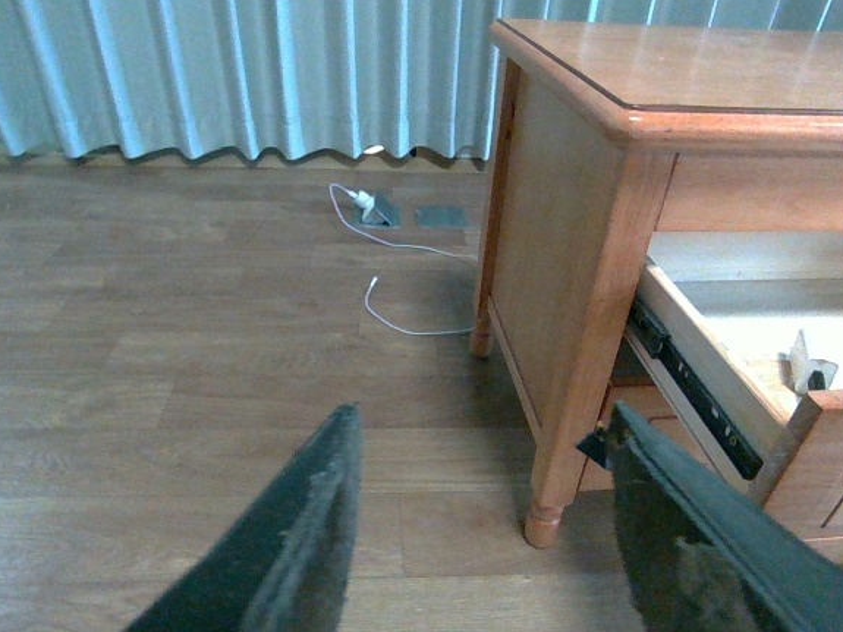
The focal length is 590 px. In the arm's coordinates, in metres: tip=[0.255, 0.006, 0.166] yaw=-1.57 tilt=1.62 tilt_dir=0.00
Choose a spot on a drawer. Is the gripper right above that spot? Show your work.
Drawer: pixel (830, 464)
Where the gripper would land: below the image
Gap right in the image ~ 0.215 m
Gap up in the image ~ 0.152 m
Image right, in the arm's axes = (cos(yaw), sin(yaw)) = (cos(-1.57), sin(-1.57)) = (0.001, -1.000)
Image up, in the arm's axes = (-sin(yaw), cos(yaw)) = (1.000, 0.001)
Move = gap right * image right + gap up * image up = 0.215 * (0.001, -1.000) + 0.152 * (1.000, 0.001) = (0.152, -0.215) m
New position = tip + move = (0.255, 0.006) + (0.152, -0.215) = (0.407, -0.209) m
Distance to move = sqrt(0.152**2 + (-0.215)**2) = 0.263 m
Lined up (within 0.02 m)? 0.263 >= 0.02, so no
